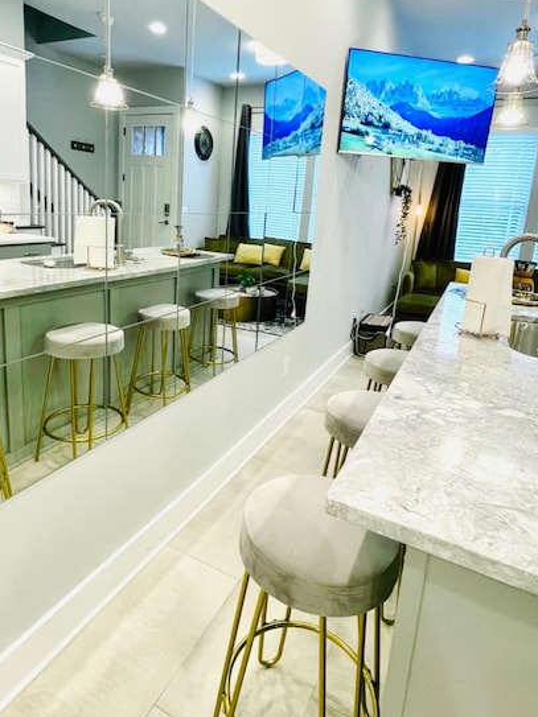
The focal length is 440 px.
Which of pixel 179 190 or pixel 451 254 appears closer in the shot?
pixel 179 190

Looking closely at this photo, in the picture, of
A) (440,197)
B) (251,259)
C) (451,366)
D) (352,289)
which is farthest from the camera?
(440,197)

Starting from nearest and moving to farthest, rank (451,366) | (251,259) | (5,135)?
(5,135)
(451,366)
(251,259)

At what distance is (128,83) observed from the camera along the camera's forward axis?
1271mm

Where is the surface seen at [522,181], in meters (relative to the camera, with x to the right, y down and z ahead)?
(3.20, -2.30, 5.51)

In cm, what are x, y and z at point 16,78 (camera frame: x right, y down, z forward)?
(-62, -69, 95)

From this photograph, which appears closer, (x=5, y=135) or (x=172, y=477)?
(x=5, y=135)

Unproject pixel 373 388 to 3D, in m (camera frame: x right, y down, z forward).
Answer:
(0.77, 0.18, 3.45)

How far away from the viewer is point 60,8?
3.30ft

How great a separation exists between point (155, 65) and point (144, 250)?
25.1 inches

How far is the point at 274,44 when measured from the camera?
1.94 m

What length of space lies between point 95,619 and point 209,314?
1.26 m

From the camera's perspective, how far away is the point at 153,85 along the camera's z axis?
1377mm

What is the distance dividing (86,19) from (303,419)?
2.65 m

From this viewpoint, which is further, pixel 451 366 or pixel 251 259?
pixel 251 259

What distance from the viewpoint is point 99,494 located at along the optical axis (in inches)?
63.1

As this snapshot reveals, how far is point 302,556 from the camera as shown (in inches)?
40.5

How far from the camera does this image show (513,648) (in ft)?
2.45

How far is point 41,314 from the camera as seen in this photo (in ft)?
4.07

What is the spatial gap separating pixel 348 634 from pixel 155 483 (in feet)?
2.95

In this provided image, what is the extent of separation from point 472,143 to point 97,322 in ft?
11.3

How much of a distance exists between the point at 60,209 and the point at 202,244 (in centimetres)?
80

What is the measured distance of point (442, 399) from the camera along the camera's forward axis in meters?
1.17
